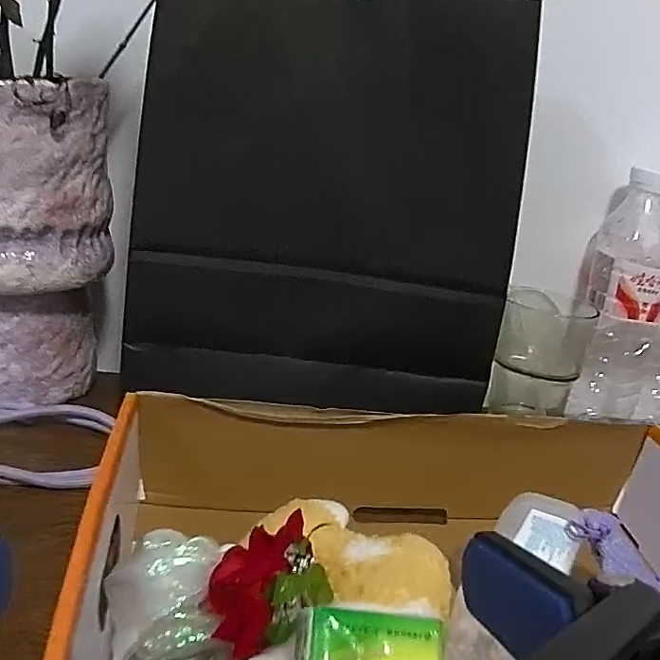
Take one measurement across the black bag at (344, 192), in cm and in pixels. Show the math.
Physical span ≈ 24.4 cm
Edges: (136, 170), (518, 212)
Span in pixels = √((518 - 136)² + (212 - 170)²) = 384 px
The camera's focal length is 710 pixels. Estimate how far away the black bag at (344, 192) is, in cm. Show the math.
Distance = focal length × physical span / span in pixels = 710 × 24.4 / 384 = 45.1 cm
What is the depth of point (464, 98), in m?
0.405
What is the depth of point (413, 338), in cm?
45.7
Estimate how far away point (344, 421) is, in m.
0.383
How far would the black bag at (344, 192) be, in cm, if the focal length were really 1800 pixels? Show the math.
Distance = focal length × physical span / span in pixels = 1800 × 24.4 / 384 = 114.4 cm
